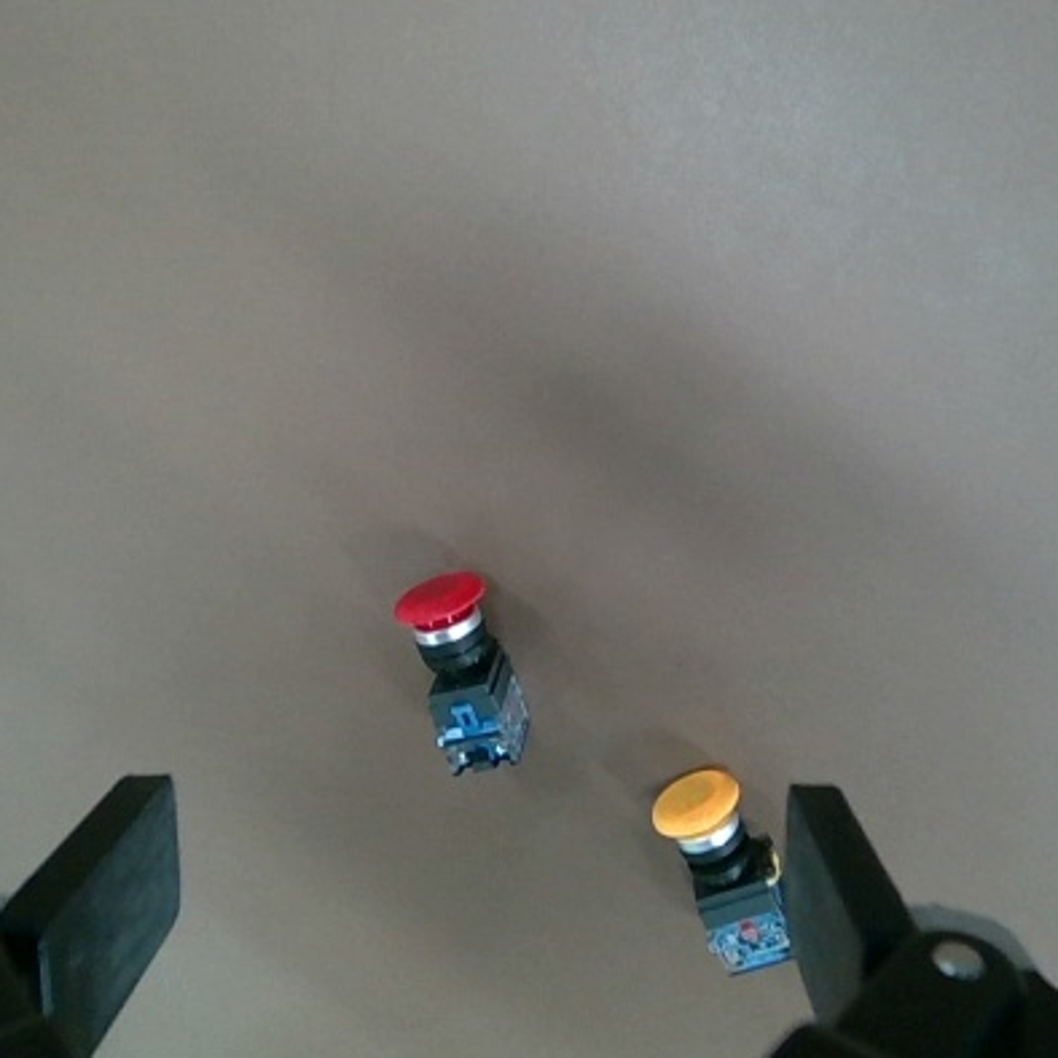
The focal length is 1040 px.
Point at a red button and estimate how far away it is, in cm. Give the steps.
Pixel: (436, 602)
Endpoints: (399, 622), (480, 581)
Apparent size = √((480 − 399)² + (622 − 581)²) = 91 px
Real size ≈ 3.7 cm
Depth = focal length × real size / apparent size = 1040 × 3.7 / 91 = 42.3 cm
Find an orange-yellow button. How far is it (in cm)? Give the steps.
Pixel: (699, 801)
Endpoints: (665, 837), (727, 774)
Apparent size = √((727 − 665)² + (837 − 774)²) = 88 px
Real size ≈ 3.7 cm
Depth = focal length × real size / apparent size = 1040 × 3.7 / 88 = 43.7 cm
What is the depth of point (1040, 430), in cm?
40.3
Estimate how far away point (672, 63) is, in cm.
39.7
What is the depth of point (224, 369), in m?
0.45
